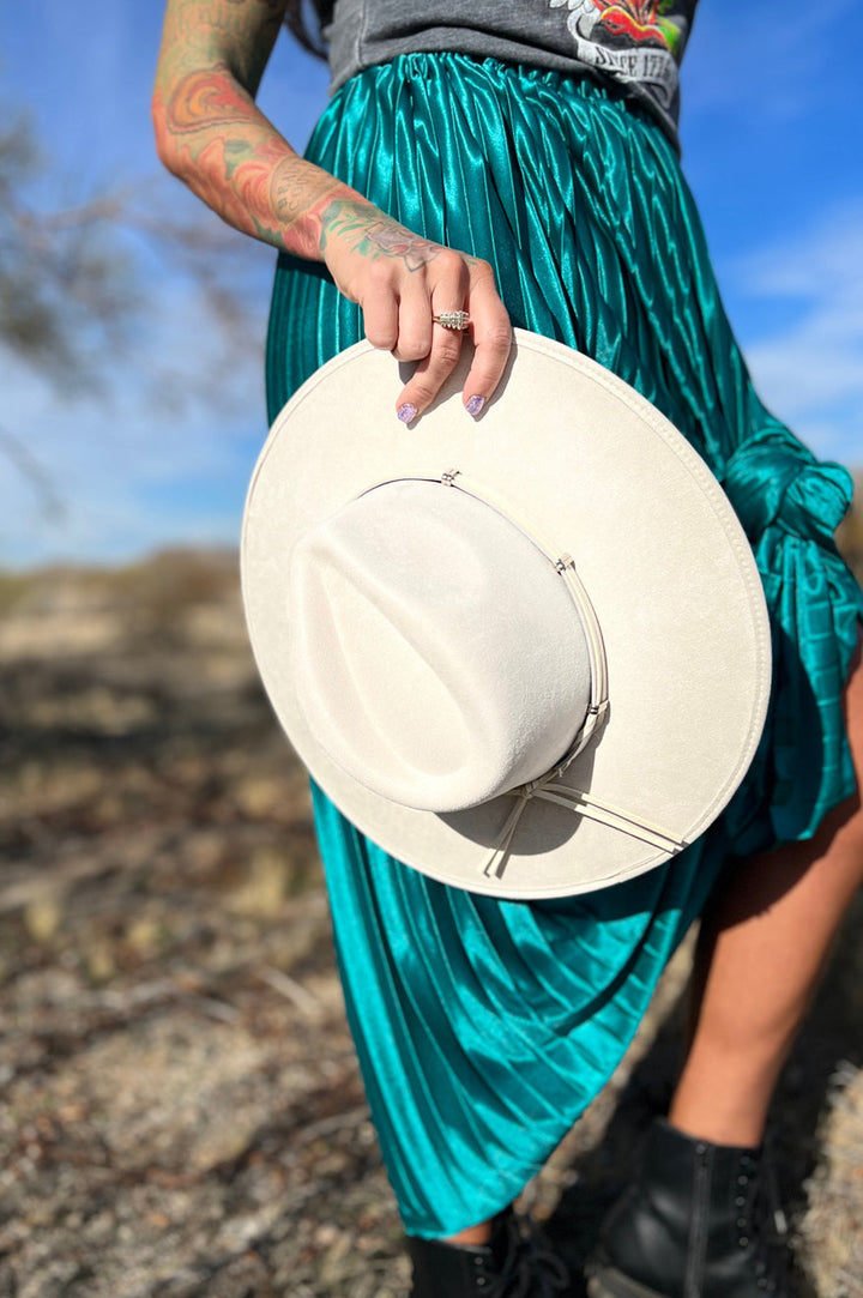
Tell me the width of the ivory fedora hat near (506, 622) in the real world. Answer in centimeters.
36.5
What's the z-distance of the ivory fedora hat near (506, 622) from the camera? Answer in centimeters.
80.1
